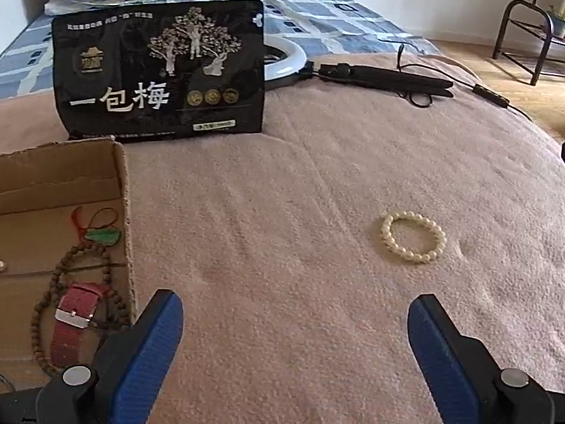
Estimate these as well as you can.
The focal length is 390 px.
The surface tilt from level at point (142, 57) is 73°.
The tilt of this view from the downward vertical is 47°.
